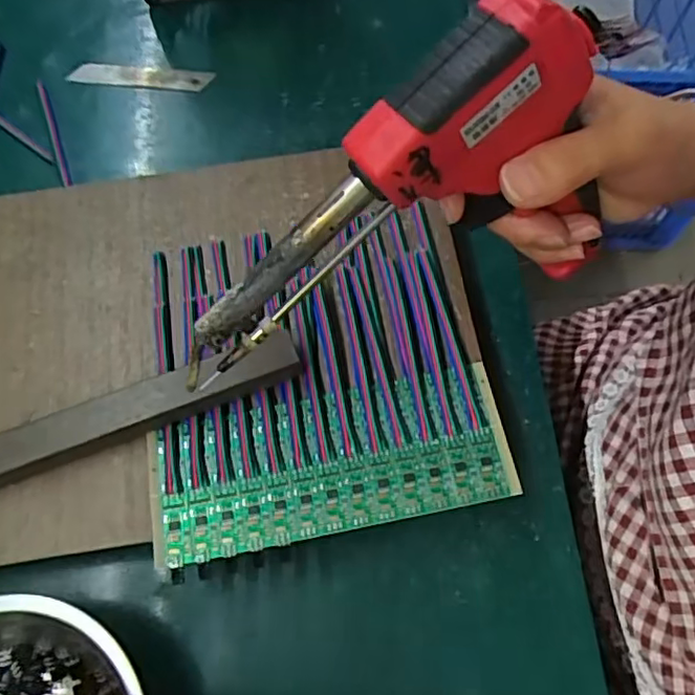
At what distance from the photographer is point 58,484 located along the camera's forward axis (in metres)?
0.292

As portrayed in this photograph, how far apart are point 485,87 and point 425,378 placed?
0.142m

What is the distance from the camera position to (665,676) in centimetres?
32.2

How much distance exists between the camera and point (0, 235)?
0.347 m

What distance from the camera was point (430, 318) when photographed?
1.046ft

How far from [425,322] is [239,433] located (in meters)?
0.107

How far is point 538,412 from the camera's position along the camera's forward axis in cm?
33.2

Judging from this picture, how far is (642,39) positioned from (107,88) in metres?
1.113

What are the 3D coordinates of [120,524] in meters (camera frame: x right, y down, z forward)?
(-0.104, 0.081, 0.289)

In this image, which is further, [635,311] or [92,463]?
[635,311]

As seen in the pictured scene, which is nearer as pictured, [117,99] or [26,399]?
[26,399]

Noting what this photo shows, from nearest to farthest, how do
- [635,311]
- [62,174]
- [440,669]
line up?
[440,669], [62,174], [635,311]

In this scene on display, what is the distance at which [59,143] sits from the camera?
1.361ft

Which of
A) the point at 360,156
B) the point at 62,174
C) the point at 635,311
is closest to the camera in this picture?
the point at 360,156

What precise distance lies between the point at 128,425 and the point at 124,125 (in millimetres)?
232

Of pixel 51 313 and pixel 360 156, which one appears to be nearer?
pixel 360 156

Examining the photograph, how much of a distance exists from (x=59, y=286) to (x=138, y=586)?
0.525ft

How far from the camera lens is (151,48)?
0.451 meters

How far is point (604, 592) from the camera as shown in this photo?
1.156 ft

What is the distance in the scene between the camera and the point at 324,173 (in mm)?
351

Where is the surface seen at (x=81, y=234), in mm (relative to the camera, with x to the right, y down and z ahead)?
(-146, -62, 346)

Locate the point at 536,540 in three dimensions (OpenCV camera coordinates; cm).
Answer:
(9.1, 9.3, 30.4)

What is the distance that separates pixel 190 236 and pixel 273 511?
0.155m
